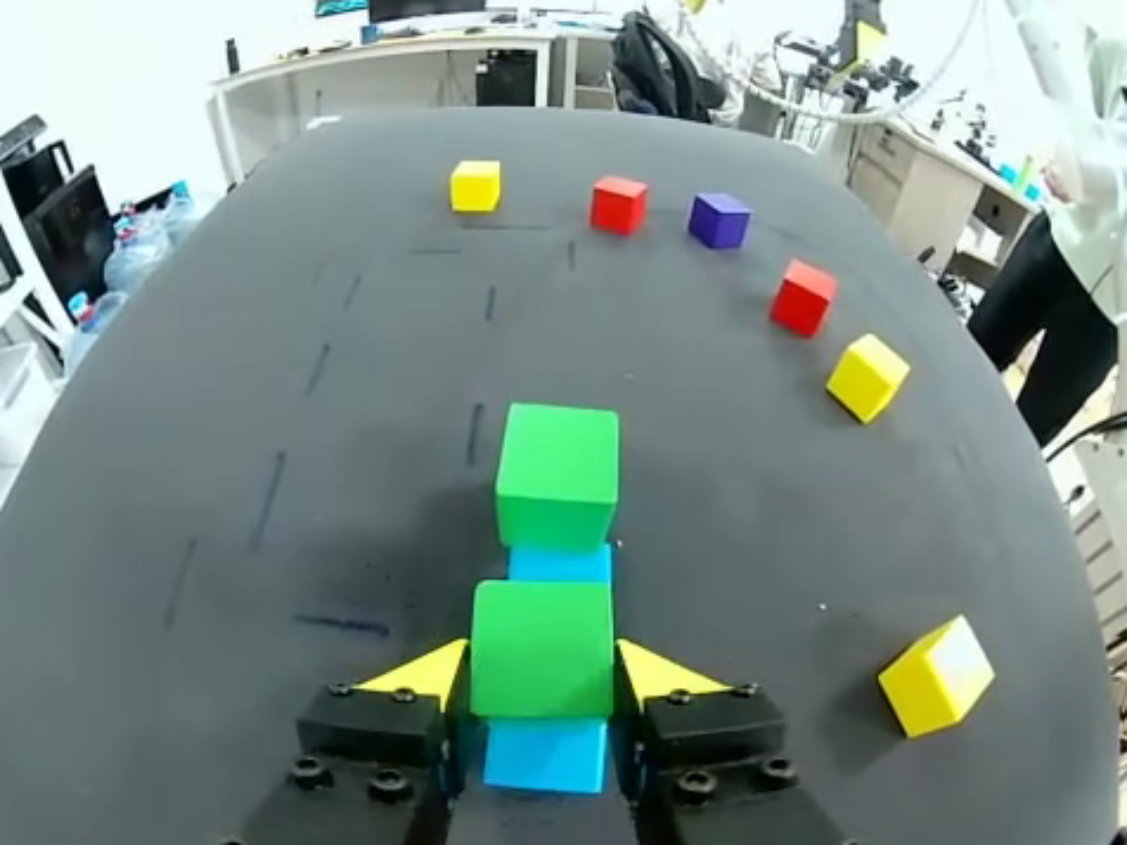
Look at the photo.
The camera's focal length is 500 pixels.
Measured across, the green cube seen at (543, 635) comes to 0.03 m.
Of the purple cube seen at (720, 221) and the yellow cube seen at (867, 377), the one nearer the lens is the yellow cube.
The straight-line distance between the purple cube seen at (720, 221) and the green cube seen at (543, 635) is 0.30 m.
